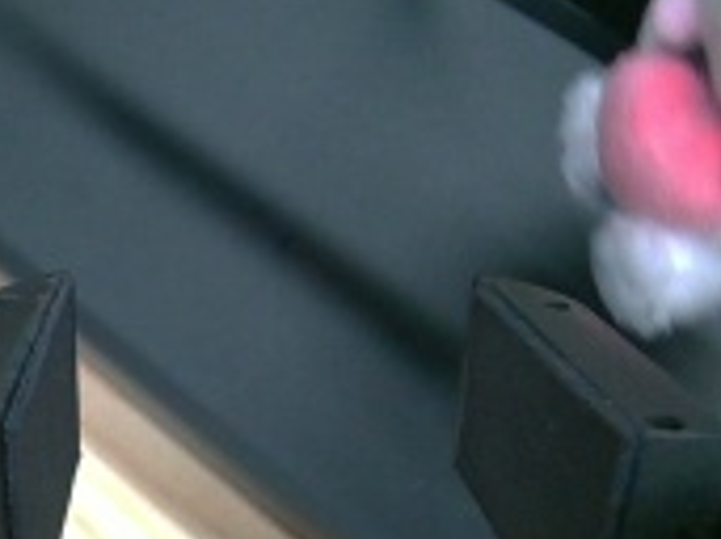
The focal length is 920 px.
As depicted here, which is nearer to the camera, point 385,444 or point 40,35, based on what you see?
point 385,444

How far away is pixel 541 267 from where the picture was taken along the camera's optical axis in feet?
0.737

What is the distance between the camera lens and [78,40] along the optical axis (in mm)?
231

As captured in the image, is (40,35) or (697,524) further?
(40,35)

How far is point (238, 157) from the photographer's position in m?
0.224

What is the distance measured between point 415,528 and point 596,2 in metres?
0.139

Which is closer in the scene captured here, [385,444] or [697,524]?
[697,524]

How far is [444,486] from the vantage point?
202 millimetres

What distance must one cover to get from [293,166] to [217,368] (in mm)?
54

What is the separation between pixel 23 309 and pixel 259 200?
130 mm

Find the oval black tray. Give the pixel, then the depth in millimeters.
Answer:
[149, 82], 229 millimeters

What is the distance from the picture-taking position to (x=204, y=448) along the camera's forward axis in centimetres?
19.1

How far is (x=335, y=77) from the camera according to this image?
237mm

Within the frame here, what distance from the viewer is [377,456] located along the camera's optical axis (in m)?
0.202

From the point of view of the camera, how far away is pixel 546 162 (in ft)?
0.774

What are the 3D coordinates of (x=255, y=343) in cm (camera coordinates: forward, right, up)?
(20.8, -2.4, -1.7)

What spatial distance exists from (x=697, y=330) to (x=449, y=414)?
6.0 centimetres

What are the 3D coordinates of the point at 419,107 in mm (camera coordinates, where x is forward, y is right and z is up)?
(237, 14, 40)
